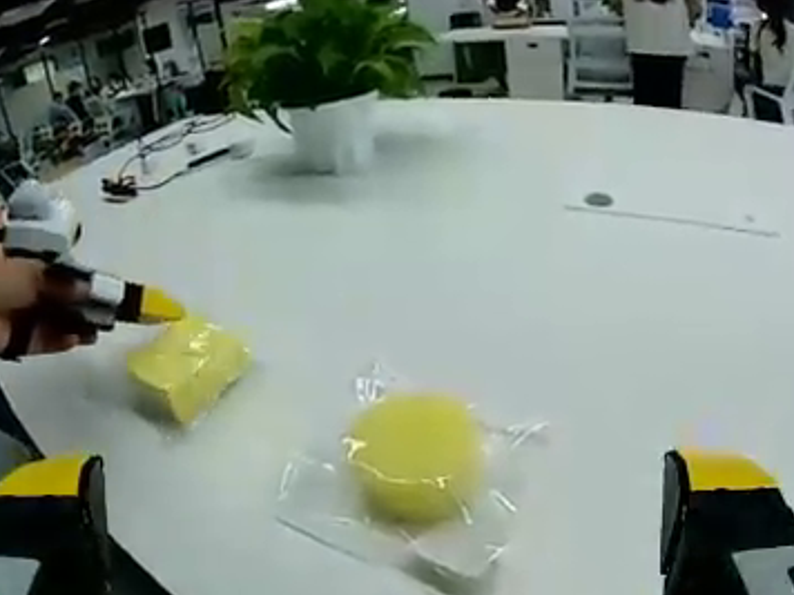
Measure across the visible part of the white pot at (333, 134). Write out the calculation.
Actual size ~ 14.0 cm
Edges: (295, 146), (374, 130)
Apparent size = sqrt((374 - 295)**2 + (146 - 130)**2) = 81 px
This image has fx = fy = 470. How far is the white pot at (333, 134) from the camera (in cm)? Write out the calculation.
Depth = focal length * actual size / apparent size = 470 * 14.0 / 81 = 81.2 cm
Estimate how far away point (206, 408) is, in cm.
35.7
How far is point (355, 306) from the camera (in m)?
0.46
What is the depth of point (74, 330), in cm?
35.6
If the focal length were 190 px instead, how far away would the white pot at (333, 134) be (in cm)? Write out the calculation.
Depth = focal length * actual size / apparent size = 190 * 14.0 / 81 = 32.8 cm
